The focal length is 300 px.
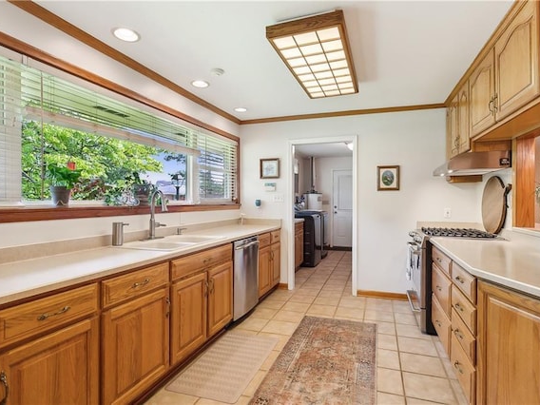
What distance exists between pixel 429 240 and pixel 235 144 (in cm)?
278

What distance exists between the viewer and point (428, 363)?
224 cm

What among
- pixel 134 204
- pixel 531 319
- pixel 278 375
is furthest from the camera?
pixel 134 204

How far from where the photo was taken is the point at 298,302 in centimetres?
358

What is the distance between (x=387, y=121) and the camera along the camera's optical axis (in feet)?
12.0

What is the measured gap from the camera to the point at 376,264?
3725mm

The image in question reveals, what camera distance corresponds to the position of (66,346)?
1.34m

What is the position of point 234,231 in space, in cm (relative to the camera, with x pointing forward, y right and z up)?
(330, -39, -32)

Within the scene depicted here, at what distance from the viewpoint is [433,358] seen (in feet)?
7.54

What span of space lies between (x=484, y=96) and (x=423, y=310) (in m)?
1.91

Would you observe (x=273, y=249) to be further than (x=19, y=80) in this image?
Yes

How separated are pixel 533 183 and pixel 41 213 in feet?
11.7

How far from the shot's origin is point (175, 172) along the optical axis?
10.4ft

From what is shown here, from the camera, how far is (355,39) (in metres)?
2.10

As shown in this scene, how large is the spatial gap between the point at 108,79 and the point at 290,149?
237cm

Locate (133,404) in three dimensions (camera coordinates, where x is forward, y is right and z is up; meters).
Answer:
(1.76, -0.80, -1.19)

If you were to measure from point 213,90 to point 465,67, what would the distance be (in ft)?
7.71

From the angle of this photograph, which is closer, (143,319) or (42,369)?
(42,369)

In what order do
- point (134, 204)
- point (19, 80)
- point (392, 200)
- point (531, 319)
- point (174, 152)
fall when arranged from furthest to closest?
point (392, 200), point (174, 152), point (134, 204), point (19, 80), point (531, 319)

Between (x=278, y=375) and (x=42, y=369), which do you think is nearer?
(x=42, y=369)

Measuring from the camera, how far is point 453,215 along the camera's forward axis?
3.41 m

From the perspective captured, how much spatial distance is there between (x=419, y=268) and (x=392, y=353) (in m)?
0.84

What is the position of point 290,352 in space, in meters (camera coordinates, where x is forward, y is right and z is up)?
(2.42, 0.17, -1.23)
